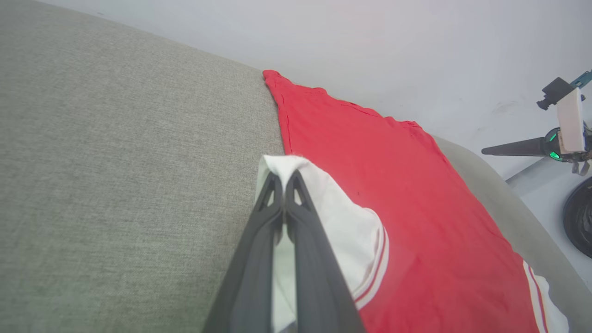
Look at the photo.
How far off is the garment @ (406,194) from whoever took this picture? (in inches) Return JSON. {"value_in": 10.8}
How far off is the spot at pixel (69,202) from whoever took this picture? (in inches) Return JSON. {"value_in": 5.1}
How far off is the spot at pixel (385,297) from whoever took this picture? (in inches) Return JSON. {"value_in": 6.7}
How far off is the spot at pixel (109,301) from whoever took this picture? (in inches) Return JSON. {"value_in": 4.4}
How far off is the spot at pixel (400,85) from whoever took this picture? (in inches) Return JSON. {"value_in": 24.1}
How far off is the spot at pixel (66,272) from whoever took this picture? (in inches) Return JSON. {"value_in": 4.3}
